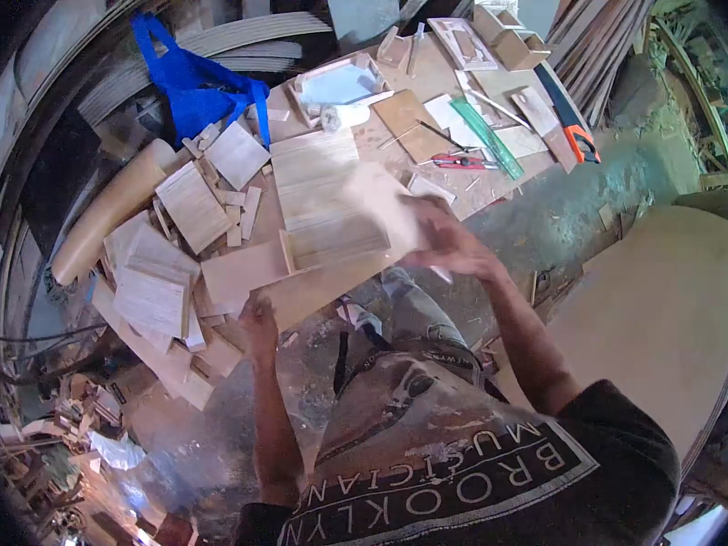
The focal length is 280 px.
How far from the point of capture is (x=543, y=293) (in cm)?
149.8

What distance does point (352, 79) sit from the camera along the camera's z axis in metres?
0.56

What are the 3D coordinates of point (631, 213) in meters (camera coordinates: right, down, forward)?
(2.416, -0.552, 1.599)

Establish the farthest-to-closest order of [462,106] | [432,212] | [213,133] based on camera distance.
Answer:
1. [462,106]
2. [213,133]
3. [432,212]

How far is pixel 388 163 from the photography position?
598 millimetres

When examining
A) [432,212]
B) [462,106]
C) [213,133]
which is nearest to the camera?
[432,212]

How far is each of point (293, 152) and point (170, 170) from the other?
0.32 meters

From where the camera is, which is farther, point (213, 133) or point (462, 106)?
point (462, 106)

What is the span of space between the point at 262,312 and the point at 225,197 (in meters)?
0.27

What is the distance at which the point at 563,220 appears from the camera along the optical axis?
1512 millimetres

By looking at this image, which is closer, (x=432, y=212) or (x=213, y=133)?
(x=432, y=212)

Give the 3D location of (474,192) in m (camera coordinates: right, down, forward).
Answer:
(0.266, -0.196, 0.622)

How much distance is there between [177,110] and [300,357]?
1.22 meters

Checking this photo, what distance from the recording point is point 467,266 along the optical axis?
370mm

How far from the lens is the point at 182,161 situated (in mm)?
540

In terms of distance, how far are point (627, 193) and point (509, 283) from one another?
258.1 centimetres

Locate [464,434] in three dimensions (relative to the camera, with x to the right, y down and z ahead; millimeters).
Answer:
(87, 142, 204)

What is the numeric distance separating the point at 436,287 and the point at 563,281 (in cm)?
98.4

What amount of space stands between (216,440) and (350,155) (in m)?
1.77

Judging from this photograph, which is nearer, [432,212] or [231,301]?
[432,212]

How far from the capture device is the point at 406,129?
0.58 meters

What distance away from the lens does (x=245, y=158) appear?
1.797ft

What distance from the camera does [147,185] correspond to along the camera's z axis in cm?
47.4
